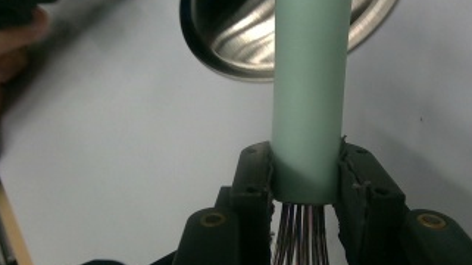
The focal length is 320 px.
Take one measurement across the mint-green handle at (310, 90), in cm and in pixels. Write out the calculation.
Actual span ≈ 2.0 cm
Edge pixels: (273, 88), (342, 92)
Span in pixels = √((342 − 273)² + (92 − 88)²) = 69 px
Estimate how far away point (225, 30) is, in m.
0.193
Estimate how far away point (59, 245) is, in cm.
20.6
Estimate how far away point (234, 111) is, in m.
0.182
